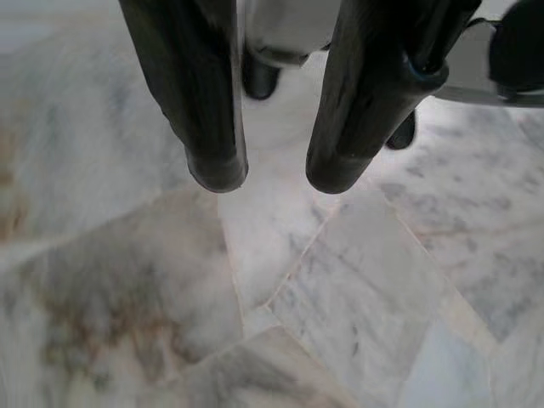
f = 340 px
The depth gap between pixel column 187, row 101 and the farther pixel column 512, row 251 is 654 mm.
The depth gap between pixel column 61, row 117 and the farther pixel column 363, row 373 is 123 mm.
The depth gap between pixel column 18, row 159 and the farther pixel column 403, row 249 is 111 mm.
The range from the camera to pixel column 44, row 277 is 587 mm.
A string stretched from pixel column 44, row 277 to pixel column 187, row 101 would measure 670 mm.
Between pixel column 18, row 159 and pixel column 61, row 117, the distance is 101 mm.
